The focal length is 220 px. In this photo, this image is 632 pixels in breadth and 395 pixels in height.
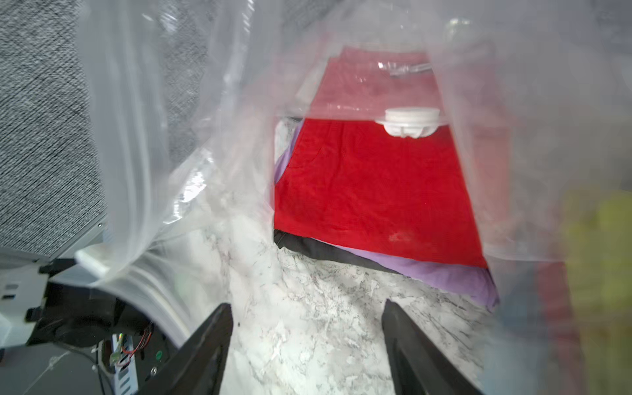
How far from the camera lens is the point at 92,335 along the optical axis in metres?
0.278

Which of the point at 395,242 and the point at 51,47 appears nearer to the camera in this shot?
the point at 395,242

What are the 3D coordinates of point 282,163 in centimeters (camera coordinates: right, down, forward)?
(-4.0, -4.1, 34.1)

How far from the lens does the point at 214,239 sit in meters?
0.398

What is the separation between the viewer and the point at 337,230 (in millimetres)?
267

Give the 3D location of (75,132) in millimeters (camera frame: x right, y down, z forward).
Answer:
(-469, -112, 445)

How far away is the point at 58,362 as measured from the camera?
0.381 metres

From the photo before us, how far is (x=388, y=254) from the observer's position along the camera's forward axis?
246 millimetres

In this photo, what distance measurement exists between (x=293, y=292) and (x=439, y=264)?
18.7 cm

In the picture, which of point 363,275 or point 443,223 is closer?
point 443,223

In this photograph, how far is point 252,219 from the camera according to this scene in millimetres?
387

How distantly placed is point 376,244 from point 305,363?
6.37 inches

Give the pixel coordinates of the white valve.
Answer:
(410,119)

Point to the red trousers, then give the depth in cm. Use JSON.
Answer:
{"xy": [369, 191], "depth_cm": 27.4}

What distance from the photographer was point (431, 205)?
0.250 metres

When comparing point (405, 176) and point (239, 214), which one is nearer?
point (405, 176)

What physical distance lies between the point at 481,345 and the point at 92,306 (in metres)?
0.438

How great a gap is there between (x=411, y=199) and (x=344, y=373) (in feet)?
0.661

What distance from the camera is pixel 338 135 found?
0.318m
